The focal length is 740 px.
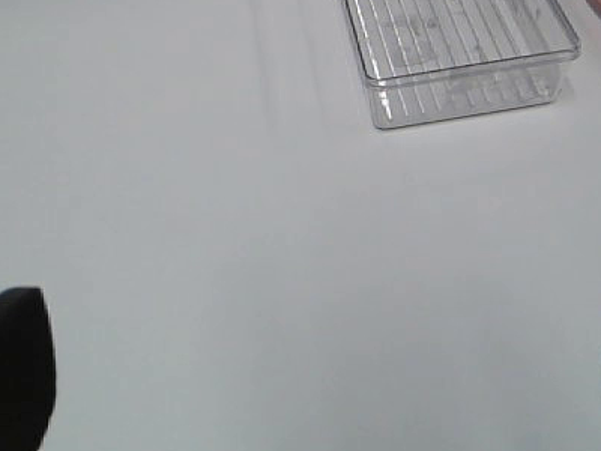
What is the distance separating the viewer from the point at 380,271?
411 mm

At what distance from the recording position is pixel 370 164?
0.454 meters

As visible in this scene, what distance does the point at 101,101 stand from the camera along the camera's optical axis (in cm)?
50.3

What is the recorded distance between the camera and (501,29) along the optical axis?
1.684 feet

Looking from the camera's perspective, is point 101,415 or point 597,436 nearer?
point 597,436

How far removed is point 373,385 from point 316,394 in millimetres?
28

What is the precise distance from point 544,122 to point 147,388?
0.283m

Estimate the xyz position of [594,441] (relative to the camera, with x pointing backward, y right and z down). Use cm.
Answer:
(-35.3, 13.5, 9.8)

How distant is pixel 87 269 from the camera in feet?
1.406

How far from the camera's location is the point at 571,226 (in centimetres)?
41.8

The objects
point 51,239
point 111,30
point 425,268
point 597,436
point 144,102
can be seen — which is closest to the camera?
point 597,436

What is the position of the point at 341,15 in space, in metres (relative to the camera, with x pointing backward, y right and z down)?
(-0.535, 0.030, -0.155)

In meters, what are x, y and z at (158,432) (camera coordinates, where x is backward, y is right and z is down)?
(-0.373, -0.067, 0.097)

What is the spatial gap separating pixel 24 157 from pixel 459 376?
29.9 centimetres

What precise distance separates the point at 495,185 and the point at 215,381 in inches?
7.66

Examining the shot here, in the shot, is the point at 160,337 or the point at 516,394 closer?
the point at 516,394

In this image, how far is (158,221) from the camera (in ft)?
1.455

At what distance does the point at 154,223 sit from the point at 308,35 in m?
0.184

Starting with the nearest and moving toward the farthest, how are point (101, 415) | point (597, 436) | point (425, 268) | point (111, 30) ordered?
point (597, 436) → point (101, 415) → point (425, 268) → point (111, 30)

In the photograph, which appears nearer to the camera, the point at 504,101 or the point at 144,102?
the point at 504,101

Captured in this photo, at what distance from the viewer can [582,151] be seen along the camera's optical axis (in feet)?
1.467

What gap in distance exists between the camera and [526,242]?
1.358 ft

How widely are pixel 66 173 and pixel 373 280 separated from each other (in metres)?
0.205
